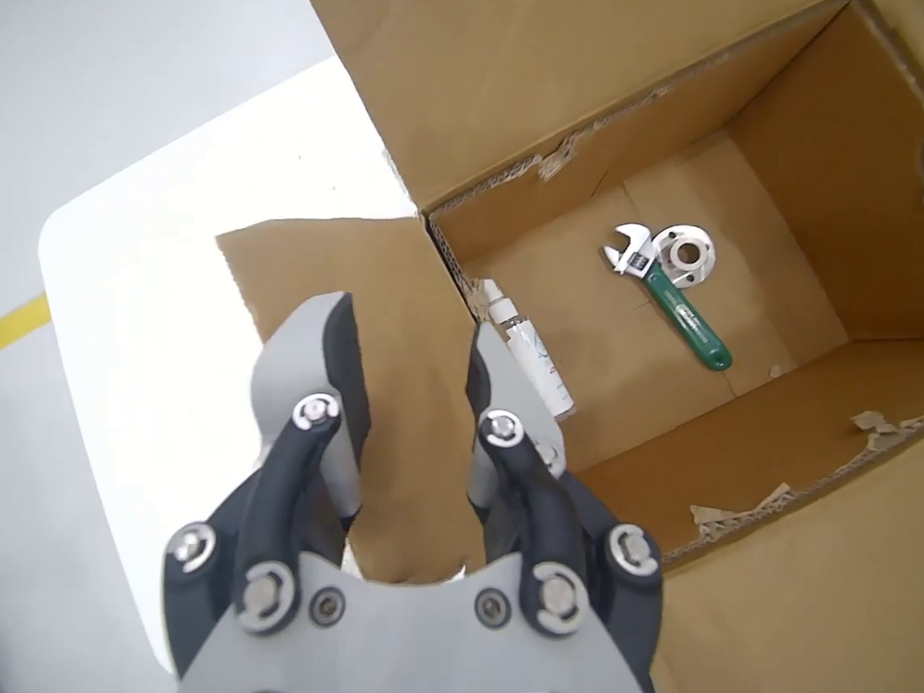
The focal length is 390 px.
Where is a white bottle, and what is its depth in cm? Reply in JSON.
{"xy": [527, 348], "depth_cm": 33.0}
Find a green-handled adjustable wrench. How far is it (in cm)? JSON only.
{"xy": [635, 259], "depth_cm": 34.4}
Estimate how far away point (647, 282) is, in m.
0.34
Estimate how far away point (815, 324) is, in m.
0.33
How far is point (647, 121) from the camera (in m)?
0.25
